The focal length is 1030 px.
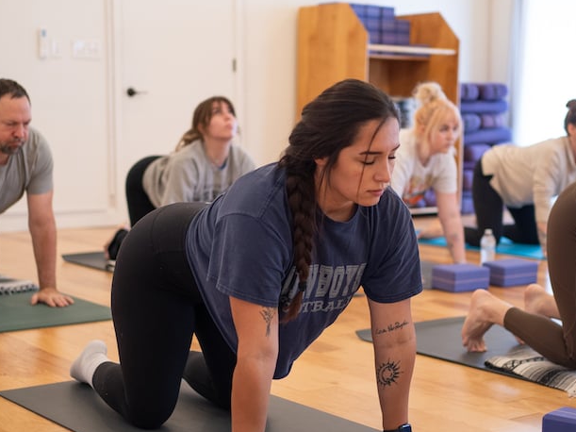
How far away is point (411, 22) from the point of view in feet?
26.3

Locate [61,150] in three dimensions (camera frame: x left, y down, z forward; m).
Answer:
(1.47, -0.42, 6.74)

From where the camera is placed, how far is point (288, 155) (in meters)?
1.92

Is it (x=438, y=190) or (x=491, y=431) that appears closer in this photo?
(x=491, y=431)

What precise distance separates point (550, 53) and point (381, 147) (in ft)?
21.3

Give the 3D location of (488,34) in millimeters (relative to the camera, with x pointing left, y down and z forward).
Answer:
(-1671, -1507, 8648)

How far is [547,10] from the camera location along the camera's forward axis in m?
7.97

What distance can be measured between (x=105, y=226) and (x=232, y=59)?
1498 mm

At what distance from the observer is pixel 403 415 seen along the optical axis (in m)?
2.15

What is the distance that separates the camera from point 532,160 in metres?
5.39

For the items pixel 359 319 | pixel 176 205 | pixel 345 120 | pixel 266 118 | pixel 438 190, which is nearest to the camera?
pixel 345 120

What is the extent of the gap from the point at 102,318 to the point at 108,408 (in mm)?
1208

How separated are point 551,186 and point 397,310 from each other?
3.28 metres

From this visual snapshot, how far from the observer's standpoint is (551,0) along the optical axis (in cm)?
792

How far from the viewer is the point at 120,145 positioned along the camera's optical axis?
6.95 metres

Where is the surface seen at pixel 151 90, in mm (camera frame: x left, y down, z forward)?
(926, -851, 7048)

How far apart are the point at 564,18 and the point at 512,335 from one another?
4.79 m

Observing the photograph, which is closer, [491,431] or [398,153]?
[491,431]

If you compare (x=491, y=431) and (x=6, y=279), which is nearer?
(x=491, y=431)

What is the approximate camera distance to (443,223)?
4959mm

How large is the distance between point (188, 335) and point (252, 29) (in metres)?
5.32

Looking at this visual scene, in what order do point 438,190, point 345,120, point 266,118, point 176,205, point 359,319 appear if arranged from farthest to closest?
point 266,118 → point 438,190 → point 359,319 → point 176,205 → point 345,120

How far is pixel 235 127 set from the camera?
4.46m
